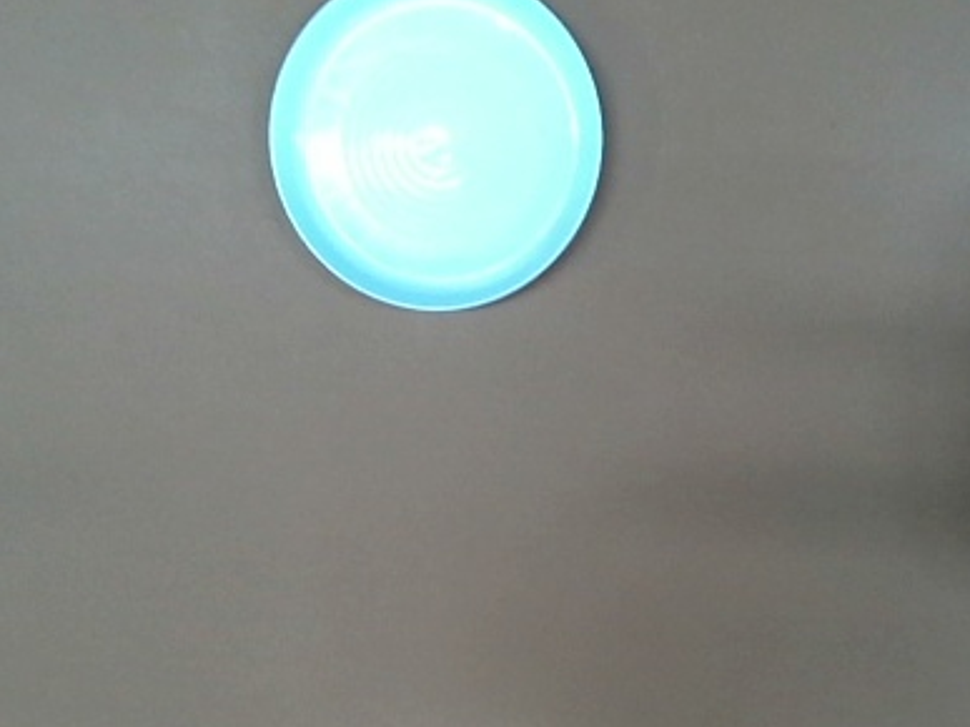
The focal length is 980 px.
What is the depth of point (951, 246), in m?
0.551
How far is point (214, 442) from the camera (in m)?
0.598
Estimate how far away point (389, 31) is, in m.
0.533
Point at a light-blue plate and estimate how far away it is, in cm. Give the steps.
Position in the image: (434, 104)
Edges: (315, 15), (558, 257)
Span in the image = √((558 − 315)² + (257 − 15)²) = 343 px
True span ≈ 18.6 cm
Depth = focal length × true span / span in the image = 980 × 18.6 / 343 = 53.1 cm
